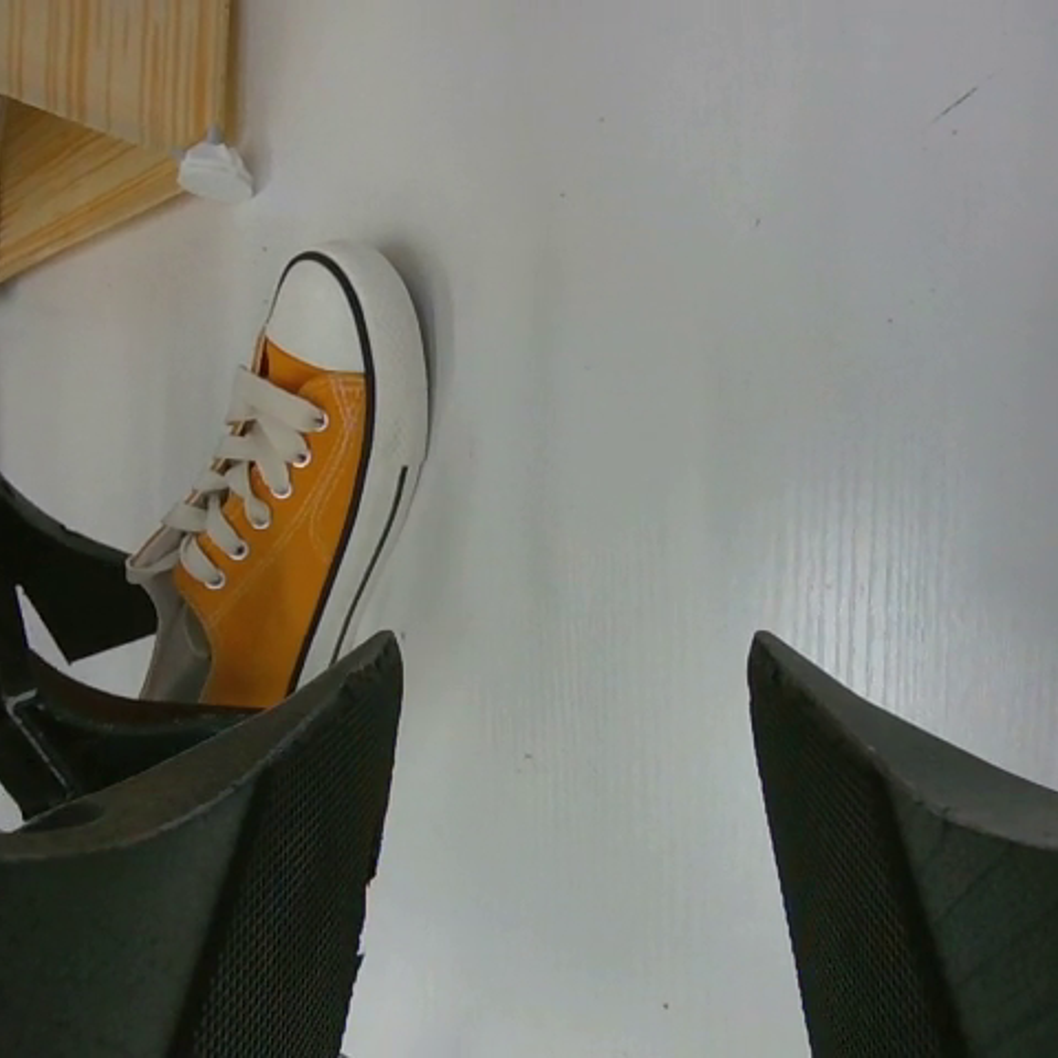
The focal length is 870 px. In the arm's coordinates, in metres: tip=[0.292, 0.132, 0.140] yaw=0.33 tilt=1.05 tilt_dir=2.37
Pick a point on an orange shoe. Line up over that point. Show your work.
Orange shoe: at (261, 567)
Spot straight below the gripper: (851, 609)
Offset right in the image ≈ -0.234 m
Offset up in the image ≈ 0.012 m
Image right, in the arm's axes = (cos(yaw), sin(yaw)) = (cos(0.33), sin(0.33)) = (0.946, 0.324)
Image up, in the arm's axes = (-sin(yaw), cos(yaw)) = (-0.324, 0.946)
Move = offset right × image right + offset up × image up = -0.234 × (0.946, 0.324) + 0.012 × (-0.324, 0.946) = (-0.225, -0.064) m
Target = tip + move = (0.292, 0.132) + (-0.225, -0.064) = (0.067, 0.068) m
Length of the move = √((-0.225)² + (-0.064)²) = 0.234 m
Lined up before moving (within 0.02 m)? 0.234 ≥ 0.02, so no
